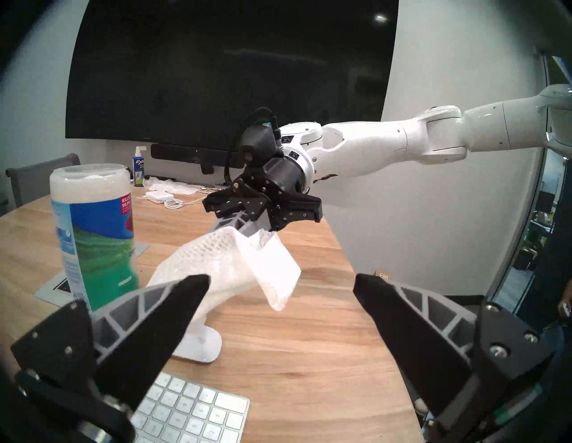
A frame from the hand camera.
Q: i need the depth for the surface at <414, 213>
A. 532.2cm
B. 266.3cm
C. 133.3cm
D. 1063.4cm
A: C. 133.3cm
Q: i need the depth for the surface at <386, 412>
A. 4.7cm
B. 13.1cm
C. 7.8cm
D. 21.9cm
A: D. 21.9cm
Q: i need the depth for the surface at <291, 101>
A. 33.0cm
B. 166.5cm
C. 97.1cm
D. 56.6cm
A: C. 97.1cm
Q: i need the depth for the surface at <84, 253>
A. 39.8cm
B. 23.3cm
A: B. 23.3cm
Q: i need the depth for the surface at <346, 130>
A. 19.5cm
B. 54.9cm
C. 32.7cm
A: C. 32.7cm
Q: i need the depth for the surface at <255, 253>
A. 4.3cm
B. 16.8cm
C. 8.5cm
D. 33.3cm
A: B. 16.8cm
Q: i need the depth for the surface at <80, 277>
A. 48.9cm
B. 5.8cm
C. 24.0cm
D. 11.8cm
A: C. 24.0cm
